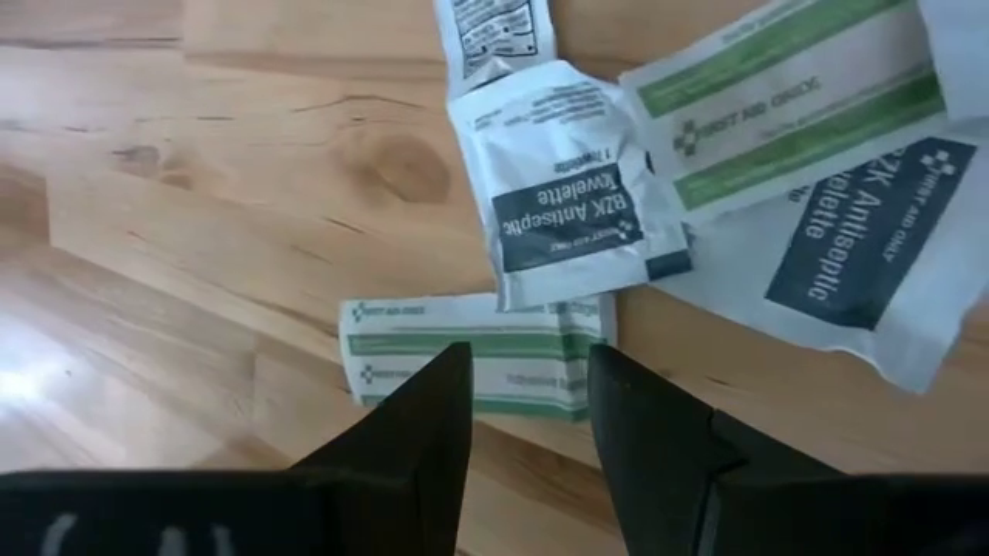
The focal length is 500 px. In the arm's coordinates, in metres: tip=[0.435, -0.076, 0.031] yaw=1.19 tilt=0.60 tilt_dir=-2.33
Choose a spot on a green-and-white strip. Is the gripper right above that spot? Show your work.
Green-and-white strip: pixel (518, 365)
Going straight down, the gripper lands at: (579, 349)
Gap right in the image: about -0.017 m
Gap up in the image: about -0.007 m
Image right, in the arm's axes = (cos(yaw), sin(yaw)) = (cos(1.19), sin(1.19)) = (0.372, 0.928)
Image up, in the arm's axes = (-sin(yaw), cos(yaw)) = (-0.928, 0.372)
Move = gap right * image right + gap up * image up = -0.017 * (0.372, 0.928) + (-0.007) * (-0.928, 0.372) = (0.000, -0.018) m
Goal = tip + move = (0.435, -0.076) + (0.000, -0.018) = (0.435, -0.094) m
Length of the move = sqrt(0.000^2 + (-0.018)^2) = 0.018 m
Lined up (within 0.02 m)? 0.018 < 0.02, so yes
